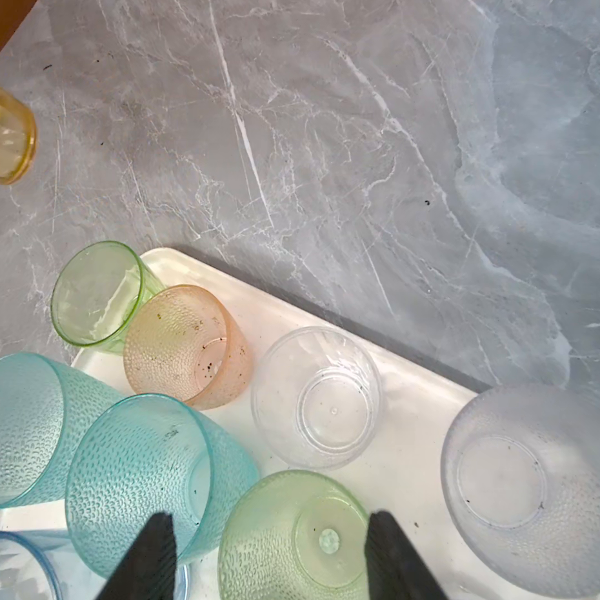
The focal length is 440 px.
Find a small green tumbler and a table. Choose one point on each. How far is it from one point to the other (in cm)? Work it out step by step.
Small green tumbler: pixel (99, 296), depth ≈ 30.9 cm
Table: pixel (544, 146), depth ≈ 33.8 cm
Gap in the image plane ≈ 35.1 cm
Depth gap = 33.8 − 30.9 = 2.9 cm
Total distance = √(gap in the image plane² + depth gap²) = √(35.1² + 2.9²) = 35.2 cm
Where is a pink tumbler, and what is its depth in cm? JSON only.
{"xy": [186, 348], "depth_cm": 27.0}
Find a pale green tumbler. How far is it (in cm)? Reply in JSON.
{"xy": [295, 575], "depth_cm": 19.3}
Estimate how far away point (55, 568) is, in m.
0.187
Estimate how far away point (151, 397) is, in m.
0.225
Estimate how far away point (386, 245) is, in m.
0.345
